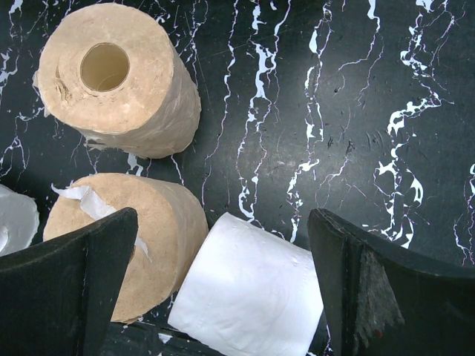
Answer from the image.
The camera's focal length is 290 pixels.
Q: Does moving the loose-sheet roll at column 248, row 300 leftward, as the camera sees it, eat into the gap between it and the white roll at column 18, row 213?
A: yes
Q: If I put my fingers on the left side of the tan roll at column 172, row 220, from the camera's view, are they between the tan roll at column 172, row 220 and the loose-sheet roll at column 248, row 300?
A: no
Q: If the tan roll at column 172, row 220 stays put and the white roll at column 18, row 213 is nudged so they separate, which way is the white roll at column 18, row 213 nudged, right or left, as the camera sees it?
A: left
